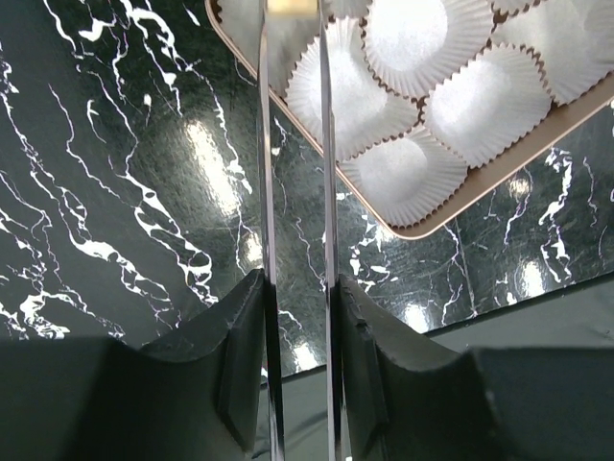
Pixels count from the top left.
1. Estimate the camera's range to the spot at pixel (407, 235). Give it in cm.
23 cm
2. depth of the spot at pixel (357, 254)
Give it in cm.
30 cm
3. What depth would a depth sensor at the camera report for the spot at pixel (487, 270) (cm)?
31 cm
4. Check which of the spot at pixel (175, 73) and the spot at pixel (535, 206) is farther from the camera.
The spot at pixel (535, 206)
5. Looking at this photo, what's the depth of the spot at pixel (430, 41) (cm)?
22 cm
